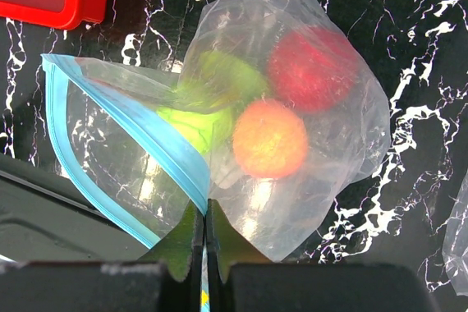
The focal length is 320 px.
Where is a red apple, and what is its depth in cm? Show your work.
Pixel: (314, 61)
Opposite edges: (288, 35), (338, 102)
Apparent span = √((338 - 288)² + (102 - 35)²) = 84 px
Actual span ≈ 8.7 cm
Distance = focal length · actual span / apparent span = 320 · 8.7 / 84 = 33.1 cm
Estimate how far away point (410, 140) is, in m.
0.320
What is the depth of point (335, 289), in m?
0.032
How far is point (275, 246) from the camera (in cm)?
37.1
